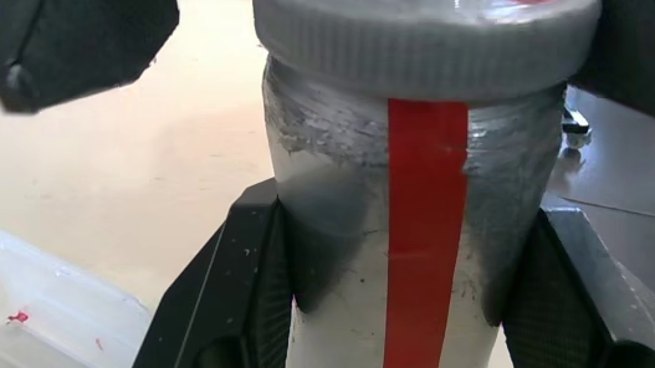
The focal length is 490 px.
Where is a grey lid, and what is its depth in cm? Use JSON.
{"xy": [513, 9], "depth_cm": 5.6}
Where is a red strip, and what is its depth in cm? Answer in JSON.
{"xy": [428, 132], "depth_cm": 5.8}
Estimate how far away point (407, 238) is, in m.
0.065
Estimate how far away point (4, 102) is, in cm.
6.2
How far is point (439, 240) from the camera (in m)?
0.065
